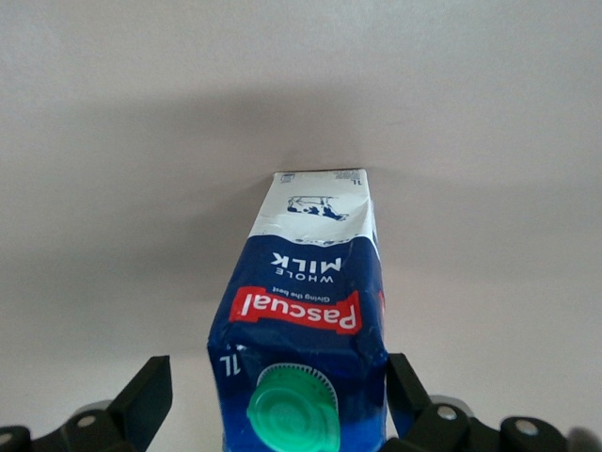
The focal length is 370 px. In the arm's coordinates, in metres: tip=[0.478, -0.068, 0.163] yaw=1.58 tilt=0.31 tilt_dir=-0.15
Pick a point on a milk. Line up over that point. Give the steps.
Milk: pixel (310, 300)
Going straight down, the gripper lands at: (279, 360)
Offset right in the picture ≈ 0.014 m
Offset up in the picture ≈ 0.035 m
Picture right, in the arm's axes = (cos(yaw), sin(yaw)) = (cos(1.58), sin(1.58)) = (-0.009, 1.000)
Picture up, in the arm's axes = (-sin(yaw), cos(yaw)) = (-1.000, -0.009)
Move = offset right * picture right + offset up * picture up = 0.014 * (-0.009, 1.000) + 0.035 * (-1.000, -0.009) = (-0.035, 0.014) m
New position = tip + move = (0.478, -0.068) + (-0.035, 0.014) = (0.443, -0.054) m
Distance to move = sqrt((-0.035)^2 + 0.014^2) = 0.038 m
Lined up before moving (within 0.02 m)? 0.038 >= 0.02, so no
